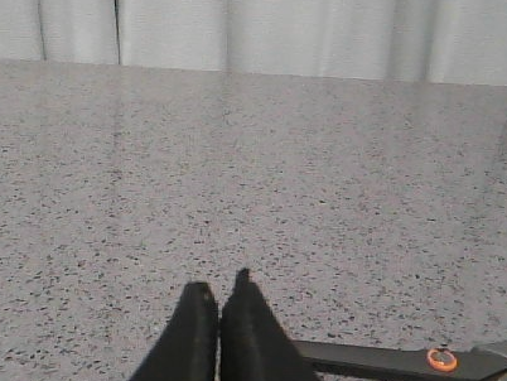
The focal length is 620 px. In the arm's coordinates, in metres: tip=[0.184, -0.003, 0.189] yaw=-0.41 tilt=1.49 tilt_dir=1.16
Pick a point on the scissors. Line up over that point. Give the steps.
Scissors: at (474, 369)
Going straight down, the gripper lands: below the image
Offset right in the image ≈ 0.098 m
Offset up in the image ≈ 0.081 m
Image right, in the arm's axes = (cos(yaw), sin(yaw)) = (cos(-0.41), sin(-0.41)) = (0.917, -0.399)
Image up, in the arm's axes = (-sin(yaw), cos(yaw)) = (0.399, 0.917)
Move = offset right × image right + offset up × image up = 0.098 × (0.917, -0.399) + 0.081 × (0.399, 0.917) = (0.122, 0.035) m
New position = tip + move = (0.184, -0.003) + (0.122, 0.035) = (0.306, 0.032) m
Length of the move = √(0.122² + 0.035²) = 0.127 m
Lined up before the move (within 0.02 m)? 0.127 ≥ 0.02, so no
